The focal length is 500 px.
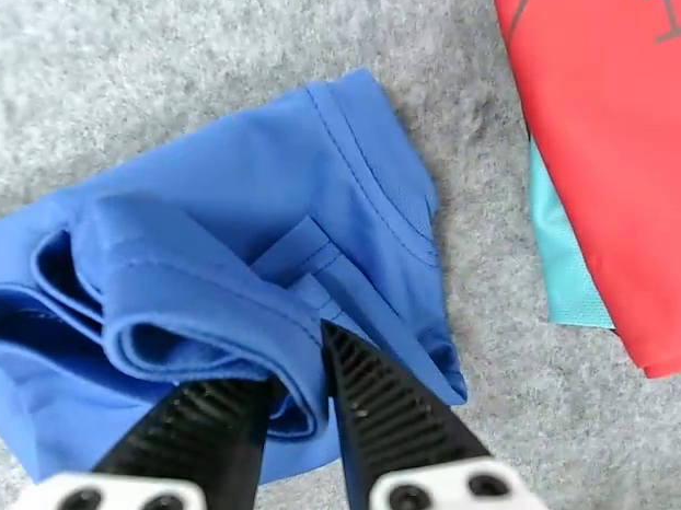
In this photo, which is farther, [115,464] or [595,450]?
[595,450]

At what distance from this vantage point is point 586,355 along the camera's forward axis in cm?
22.2

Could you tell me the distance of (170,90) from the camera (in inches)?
7.15

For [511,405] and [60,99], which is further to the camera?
[511,405]

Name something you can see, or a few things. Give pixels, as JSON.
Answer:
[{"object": "blue shirt", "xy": [260, 211]}]

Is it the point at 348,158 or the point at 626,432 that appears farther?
the point at 626,432

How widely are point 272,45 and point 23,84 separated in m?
0.09

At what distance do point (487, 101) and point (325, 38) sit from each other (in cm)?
6.6

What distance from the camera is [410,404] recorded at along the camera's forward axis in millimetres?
96

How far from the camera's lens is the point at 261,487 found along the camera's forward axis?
0.721 feet

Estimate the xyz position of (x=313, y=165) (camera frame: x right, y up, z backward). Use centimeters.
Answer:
(-1.0, 3.2, -17.8)

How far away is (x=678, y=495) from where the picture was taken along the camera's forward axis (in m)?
0.24

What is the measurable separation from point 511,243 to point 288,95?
0.11m

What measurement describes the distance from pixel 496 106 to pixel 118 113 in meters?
0.14

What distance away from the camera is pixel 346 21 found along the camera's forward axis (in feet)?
0.60

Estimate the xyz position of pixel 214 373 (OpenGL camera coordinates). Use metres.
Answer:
(-0.026, -0.025, -0.103)

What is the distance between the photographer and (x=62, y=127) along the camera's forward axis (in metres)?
0.18

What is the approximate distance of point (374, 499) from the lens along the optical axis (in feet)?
0.24
